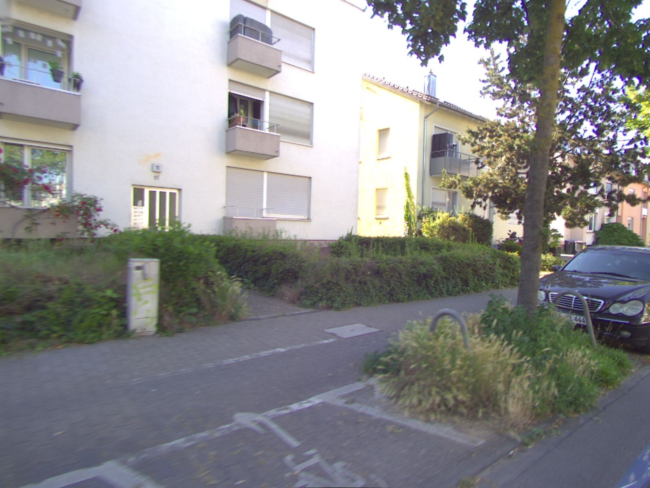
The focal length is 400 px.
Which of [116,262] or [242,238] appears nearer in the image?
[116,262]

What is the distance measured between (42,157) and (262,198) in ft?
21.2

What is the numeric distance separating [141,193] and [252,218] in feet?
11.1

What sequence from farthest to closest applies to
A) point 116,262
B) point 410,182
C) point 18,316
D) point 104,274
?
1. point 410,182
2. point 116,262
3. point 104,274
4. point 18,316

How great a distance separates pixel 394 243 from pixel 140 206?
8.52 m

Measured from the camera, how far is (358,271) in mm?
8094

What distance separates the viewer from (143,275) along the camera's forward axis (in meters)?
5.21

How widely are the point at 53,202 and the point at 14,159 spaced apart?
7.03ft

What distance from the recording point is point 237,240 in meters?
10.3

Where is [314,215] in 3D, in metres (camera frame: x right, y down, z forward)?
(-0.41, -1.10, 16.07)

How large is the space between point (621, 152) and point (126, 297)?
1961 centimetres

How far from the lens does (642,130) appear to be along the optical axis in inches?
518

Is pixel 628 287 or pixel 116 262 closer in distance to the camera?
pixel 628 287

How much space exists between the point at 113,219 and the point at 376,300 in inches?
323

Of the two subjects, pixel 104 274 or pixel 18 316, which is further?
pixel 104 274

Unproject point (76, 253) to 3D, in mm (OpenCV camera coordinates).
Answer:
(-5613, 202, 9363)

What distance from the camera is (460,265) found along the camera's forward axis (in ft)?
32.1

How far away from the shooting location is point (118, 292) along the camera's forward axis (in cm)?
542

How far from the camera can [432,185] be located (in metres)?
20.6

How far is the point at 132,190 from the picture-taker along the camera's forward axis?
1212 centimetres

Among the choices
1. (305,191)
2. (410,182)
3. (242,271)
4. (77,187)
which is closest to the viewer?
(242,271)

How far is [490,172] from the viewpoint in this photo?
52.4ft

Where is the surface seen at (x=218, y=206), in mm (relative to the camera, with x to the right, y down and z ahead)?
(-3548, -1216, 13647)
